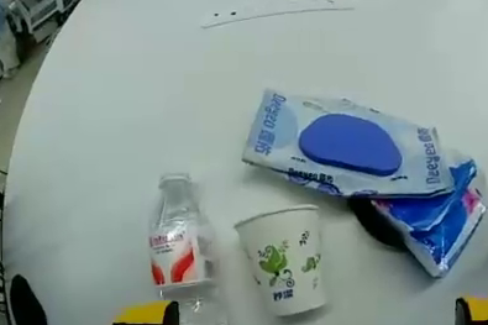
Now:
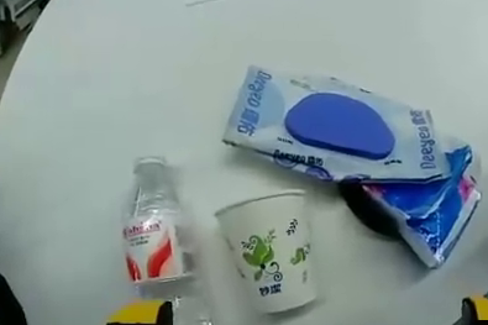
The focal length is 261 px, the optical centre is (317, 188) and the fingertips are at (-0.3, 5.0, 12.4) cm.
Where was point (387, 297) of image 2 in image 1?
[393, 305]
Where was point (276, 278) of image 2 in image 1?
[288, 284]
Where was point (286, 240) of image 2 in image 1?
[298, 250]
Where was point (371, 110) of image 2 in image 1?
[380, 129]
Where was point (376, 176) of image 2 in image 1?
[383, 191]
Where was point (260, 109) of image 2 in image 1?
[275, 130]
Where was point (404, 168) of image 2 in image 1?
[410, 184]
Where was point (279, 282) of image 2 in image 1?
[291, 288]
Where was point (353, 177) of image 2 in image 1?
[362, 193]
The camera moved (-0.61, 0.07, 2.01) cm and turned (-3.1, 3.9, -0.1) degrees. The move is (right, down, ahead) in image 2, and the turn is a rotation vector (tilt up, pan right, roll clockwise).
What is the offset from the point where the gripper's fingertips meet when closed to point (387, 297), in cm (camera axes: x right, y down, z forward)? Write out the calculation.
Match in image 1: (393, 305)
Lens distortion: too large to triangulate
Depth ≈ 23.1 cm
Right of the camera ≈ 6.8 cm
Down from the camera ≈ 10.6 cm
Offset = (right, down, depth) - fingertips = (6.8, 10.6, 23.1) - (-0.3, 5.0, 12.4) = (7.1, 5.6, 10.7) cm
Between the fingers? no
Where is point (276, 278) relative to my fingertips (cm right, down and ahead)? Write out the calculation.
Match in image 1: (288, 284)
Lens distortion: small
With the camera's turn undone = (288, 284) rotated by (3.1, -3.9, 0.1) degrees = (270, 269)
Parallax in y = 269 - 278 = -9 px, too small to triangulate
Depth ≈ 16.6 cm
Right of the camera ≈ -2.7 cm
Down from the camera ≈ 6.1 cm
Offset = (right, down, depth) - fingertips = (-2.7, 6.1, 16.6) - (-0.3, 5.0, 12.4) = (-2.4, 1.1, 4.2) cm
Between the fingers? no
